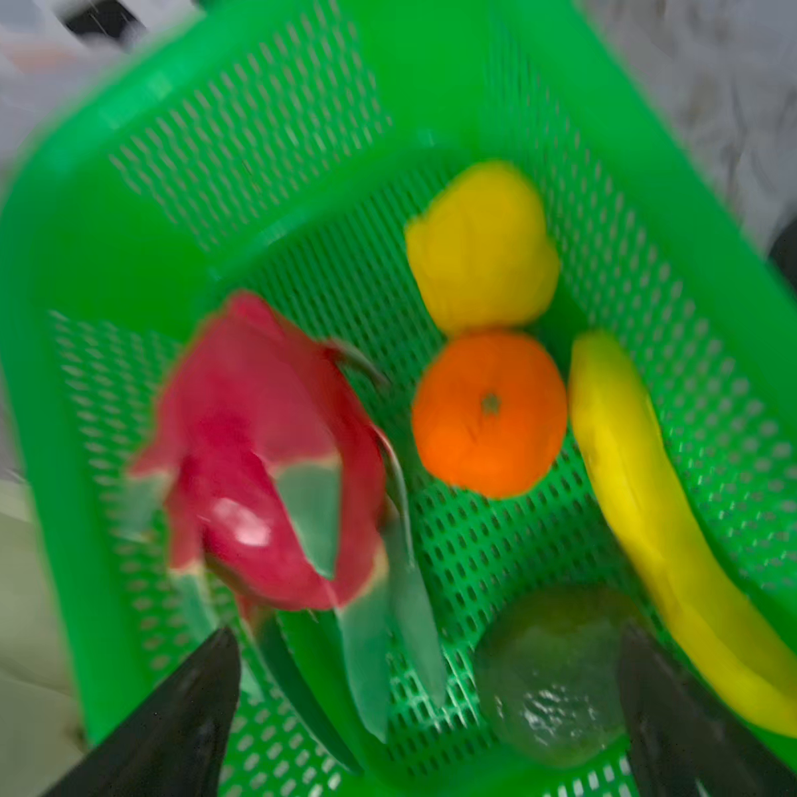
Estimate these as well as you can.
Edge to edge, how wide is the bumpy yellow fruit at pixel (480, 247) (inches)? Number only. 2.4
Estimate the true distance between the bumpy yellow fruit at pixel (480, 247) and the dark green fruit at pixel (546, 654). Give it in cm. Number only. 15.5
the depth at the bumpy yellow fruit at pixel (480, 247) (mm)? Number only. 195
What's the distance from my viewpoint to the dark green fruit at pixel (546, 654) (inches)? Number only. 6.5
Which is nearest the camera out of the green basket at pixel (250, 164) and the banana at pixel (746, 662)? banana
